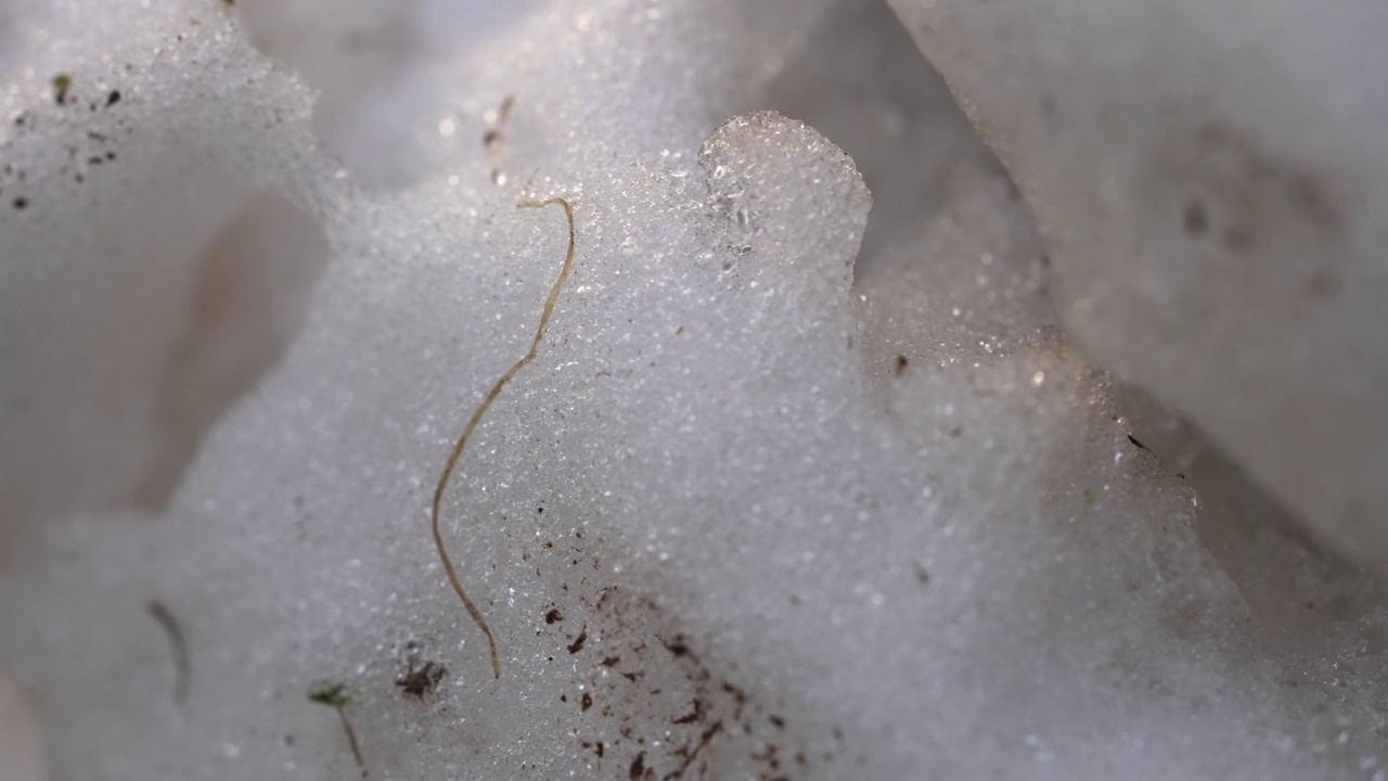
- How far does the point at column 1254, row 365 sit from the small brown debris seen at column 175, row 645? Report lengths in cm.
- 11.7cm
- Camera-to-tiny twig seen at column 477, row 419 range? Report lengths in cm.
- 10.0cm
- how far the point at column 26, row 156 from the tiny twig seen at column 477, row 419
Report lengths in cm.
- 5.2cm
